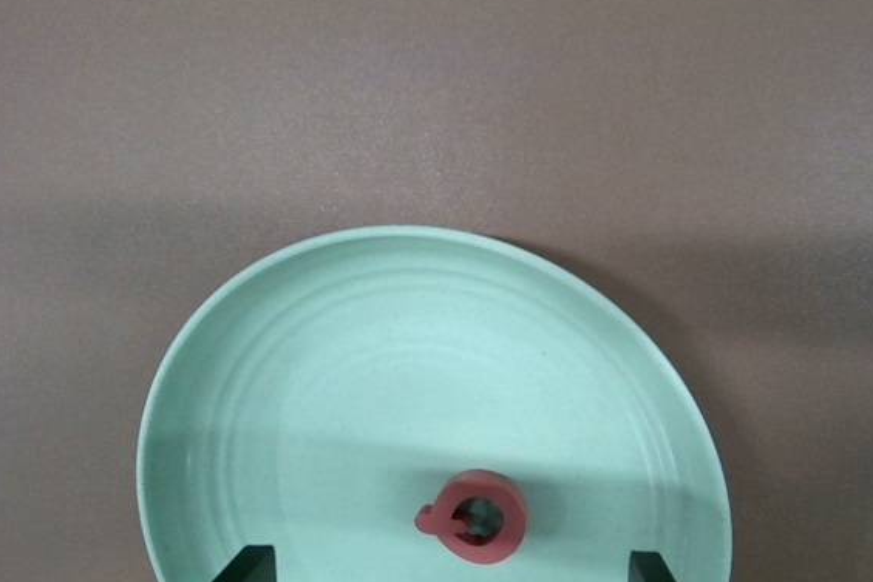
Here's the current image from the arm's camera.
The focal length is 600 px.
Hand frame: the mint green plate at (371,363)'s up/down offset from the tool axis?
Up 5.5 centimetres
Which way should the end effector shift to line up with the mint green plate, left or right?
Left
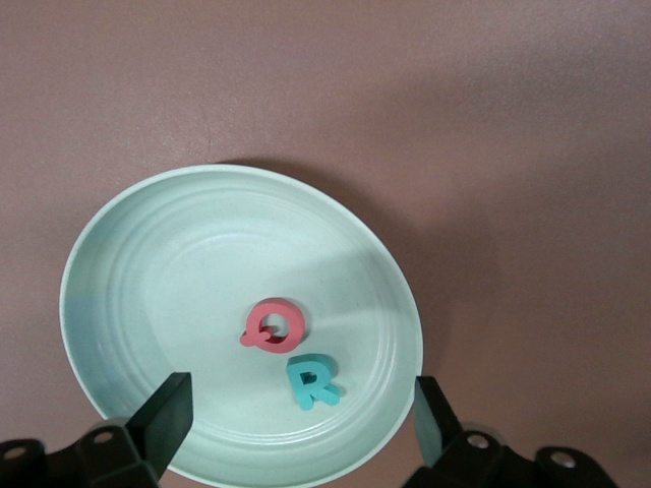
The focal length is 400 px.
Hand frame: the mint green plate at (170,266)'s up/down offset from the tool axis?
Up 4.6 centimetres
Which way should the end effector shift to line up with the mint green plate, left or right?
Left
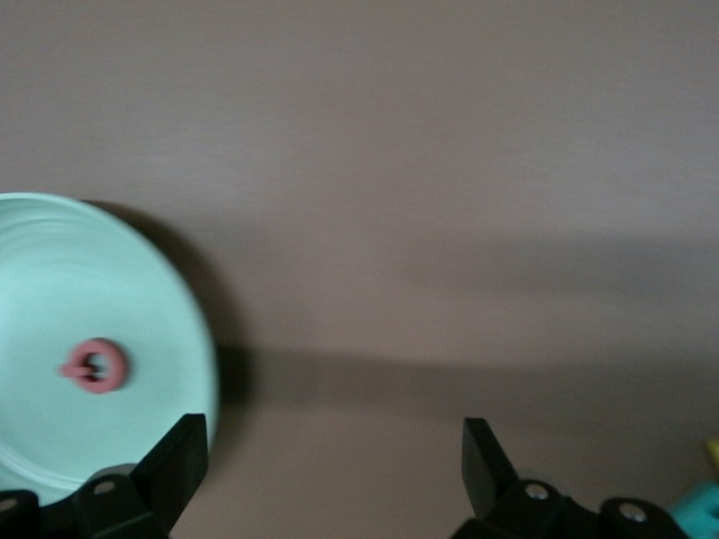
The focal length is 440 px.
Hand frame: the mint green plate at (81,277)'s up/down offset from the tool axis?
Up 5.2 centimetres
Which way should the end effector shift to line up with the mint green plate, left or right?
Left
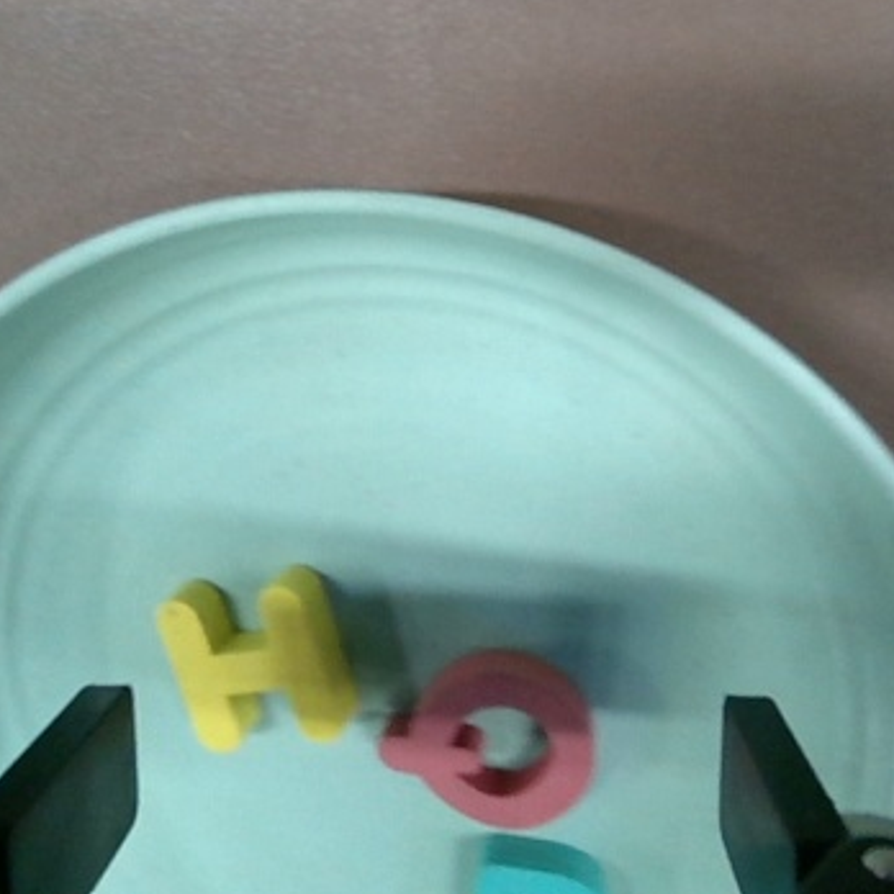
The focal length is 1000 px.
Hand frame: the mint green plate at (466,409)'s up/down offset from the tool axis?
Up 5.5 centimetres
